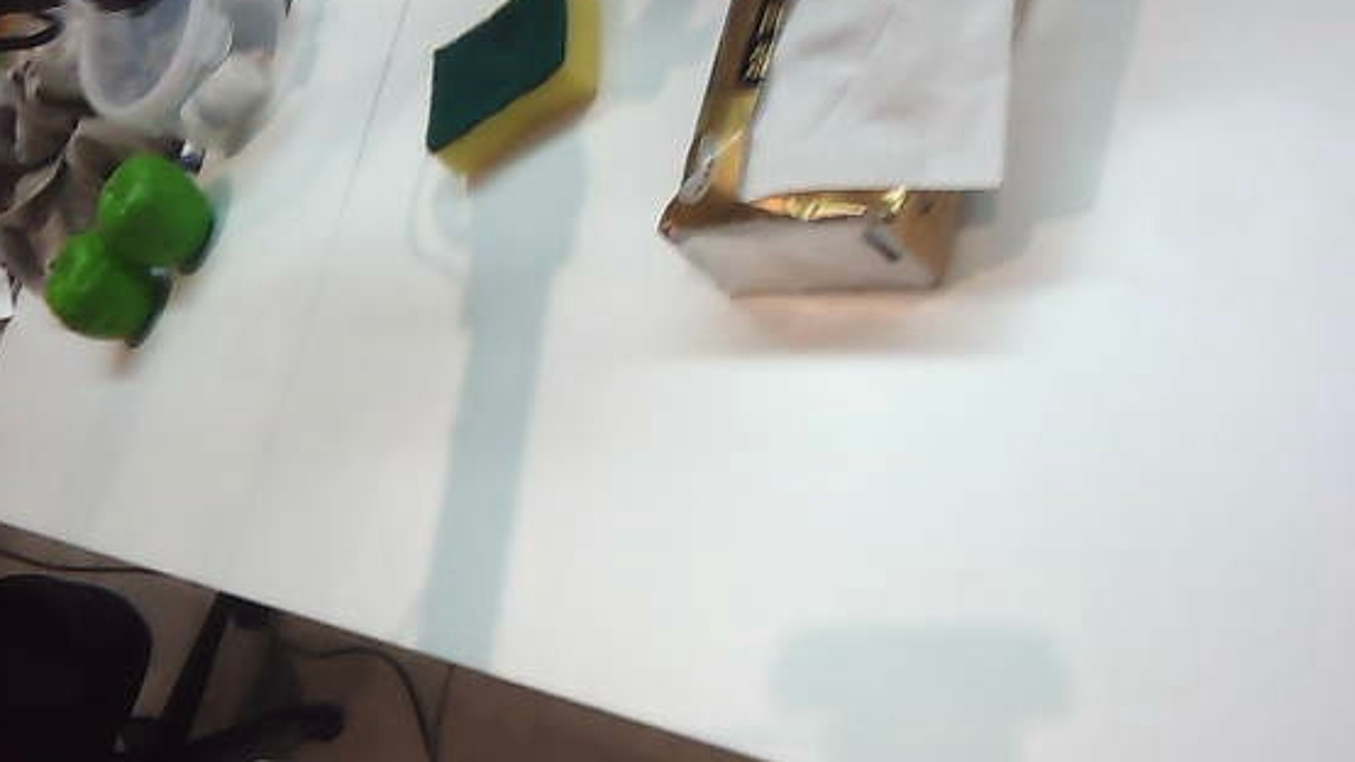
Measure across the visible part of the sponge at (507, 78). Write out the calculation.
Physical span ≈ 11.6 cm
Edge pixels: (428, 139), (599, 9)
Span in pixels = √((599 - 428)² + (139 - 9)²) = 215 px
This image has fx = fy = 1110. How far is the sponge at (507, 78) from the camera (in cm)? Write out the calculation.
Depth = focal length × physical span / span in pixels = 1110 × 11.6 / 215 = 59.9 cm
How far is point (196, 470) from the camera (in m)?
0.782
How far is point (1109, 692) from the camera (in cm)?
32.2
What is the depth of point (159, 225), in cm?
84.6
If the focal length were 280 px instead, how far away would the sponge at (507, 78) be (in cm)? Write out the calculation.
Depth = focal length × physical span / span in pixels = 280 × 11.6 / 215 = 15.1 cm
